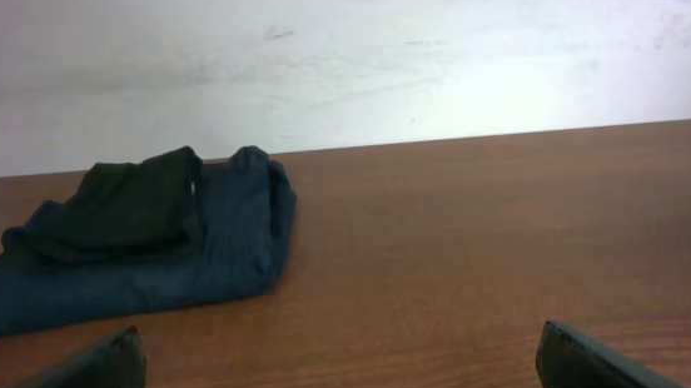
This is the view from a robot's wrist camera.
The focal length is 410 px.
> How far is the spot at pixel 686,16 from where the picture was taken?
Roughly 56.7 centimetres.
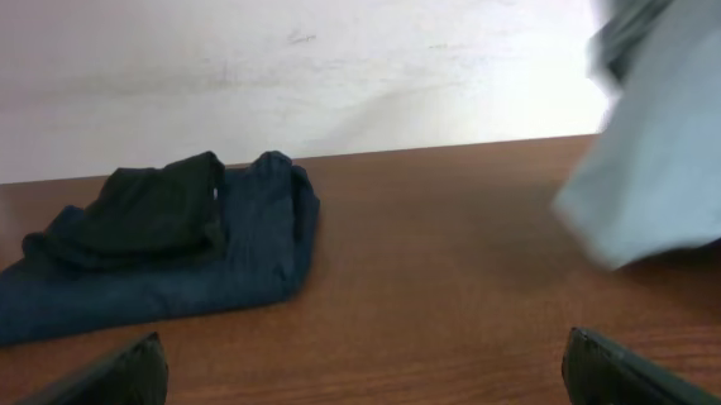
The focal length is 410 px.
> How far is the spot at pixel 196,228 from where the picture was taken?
Roughly 36.2 centimetres.
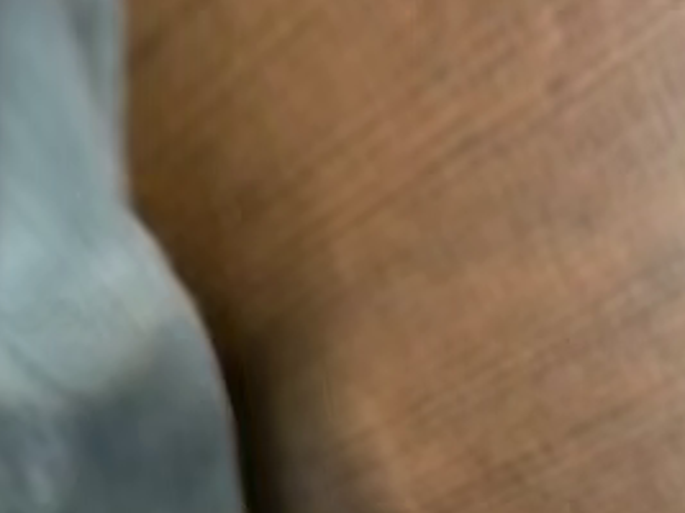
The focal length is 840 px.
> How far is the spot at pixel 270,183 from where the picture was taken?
Roughly 7.8 centimetres.
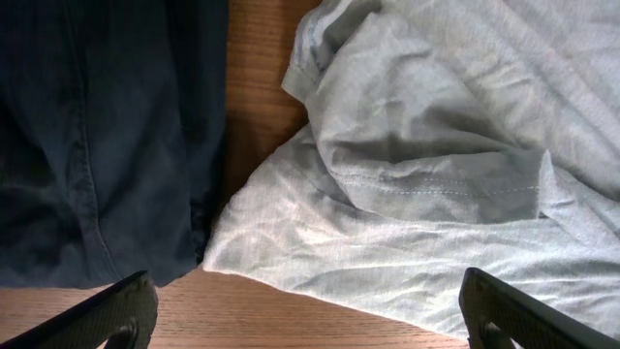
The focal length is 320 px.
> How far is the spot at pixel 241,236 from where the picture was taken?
Roughly 16.0 centimetres.
